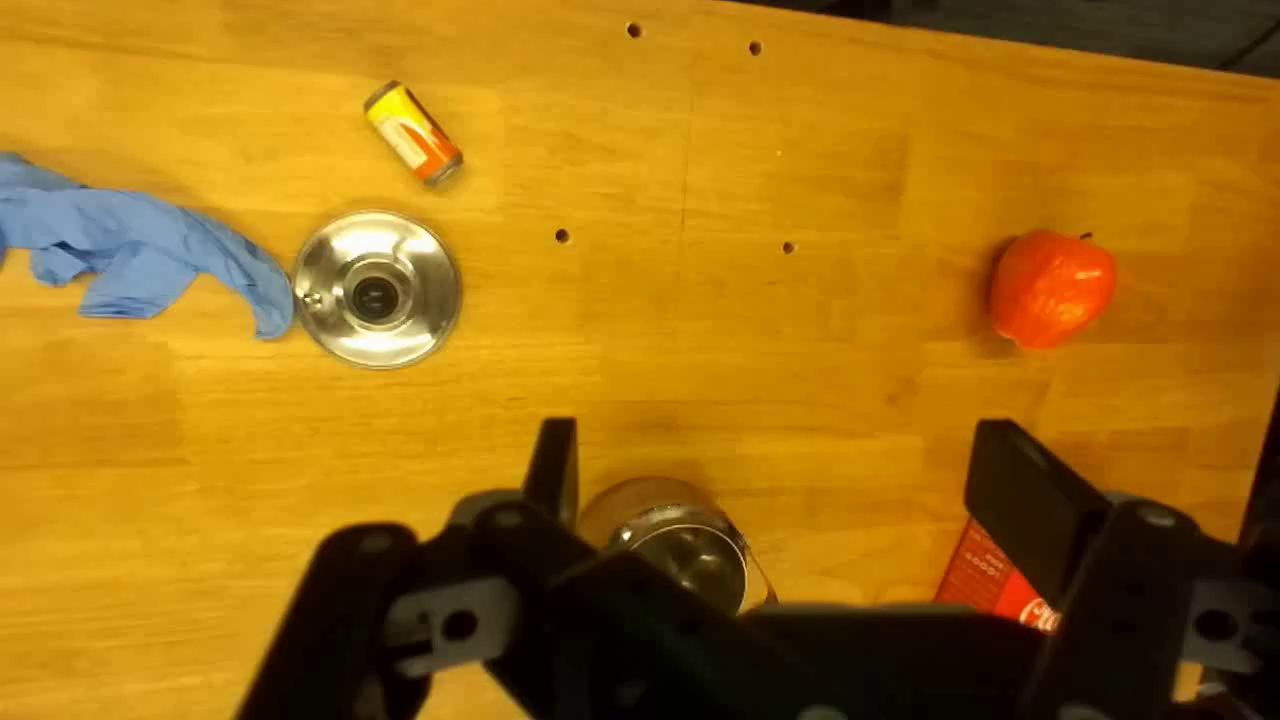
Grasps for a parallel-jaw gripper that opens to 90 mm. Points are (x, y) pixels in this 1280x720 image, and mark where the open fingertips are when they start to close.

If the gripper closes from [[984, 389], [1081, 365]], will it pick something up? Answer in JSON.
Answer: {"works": false, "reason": "misses"}

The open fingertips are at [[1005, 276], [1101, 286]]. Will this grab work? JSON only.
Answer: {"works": true}

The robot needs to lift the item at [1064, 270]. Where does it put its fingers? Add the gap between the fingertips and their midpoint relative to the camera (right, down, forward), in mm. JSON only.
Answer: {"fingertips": [[1057, 350], [1066, 228]], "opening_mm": 90, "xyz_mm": [302, -53, 531]}

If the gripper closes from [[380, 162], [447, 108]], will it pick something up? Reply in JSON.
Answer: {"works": true}

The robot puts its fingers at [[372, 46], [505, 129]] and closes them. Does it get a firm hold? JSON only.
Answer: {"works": false, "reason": "slips"}

